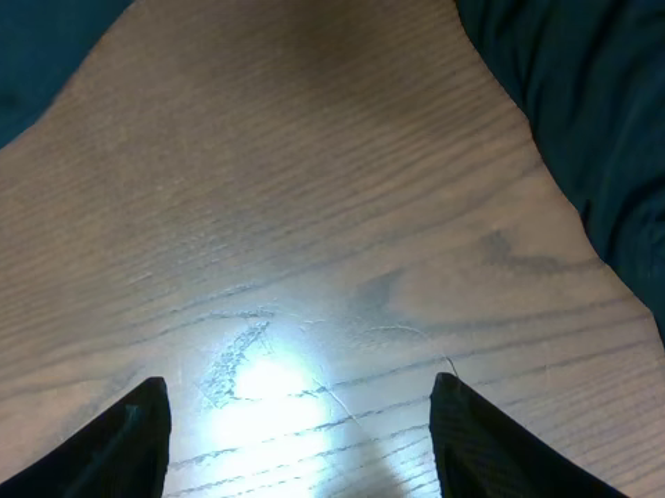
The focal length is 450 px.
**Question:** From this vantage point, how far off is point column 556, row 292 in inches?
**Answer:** 9.9

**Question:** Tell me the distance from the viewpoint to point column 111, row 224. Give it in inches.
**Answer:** 9.4

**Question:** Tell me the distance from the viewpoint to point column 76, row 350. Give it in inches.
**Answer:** 9.8

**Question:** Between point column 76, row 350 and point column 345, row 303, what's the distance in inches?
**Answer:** 6.2

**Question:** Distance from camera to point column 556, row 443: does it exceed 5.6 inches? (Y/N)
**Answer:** Y

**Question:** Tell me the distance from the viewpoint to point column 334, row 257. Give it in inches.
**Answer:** 9.7

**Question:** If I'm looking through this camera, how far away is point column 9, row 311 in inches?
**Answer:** 9.6

